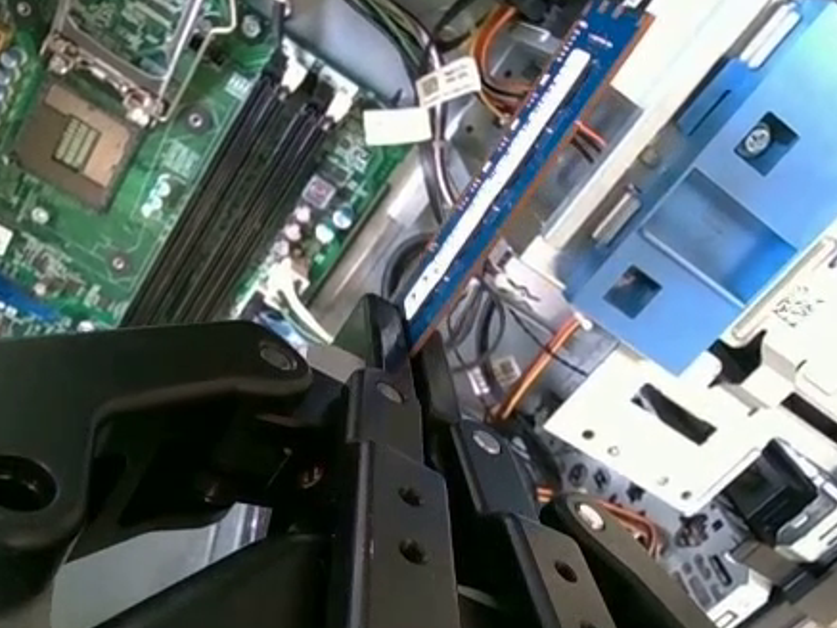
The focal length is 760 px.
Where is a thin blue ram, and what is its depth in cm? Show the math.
Position in the image: (520, 163)
Edges: (409, 329), (621, 6)
Apparent span = √((621 - 409)² + (329 - 6)²) = 386 px
Actual span ≈ 6.8 cm
Depth = focal length · actual span / apparent span = 760 · 6.8 / 386 = 13.4 cm
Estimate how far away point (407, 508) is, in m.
0.090
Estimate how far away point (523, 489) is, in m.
0.116
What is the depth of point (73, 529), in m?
0.069
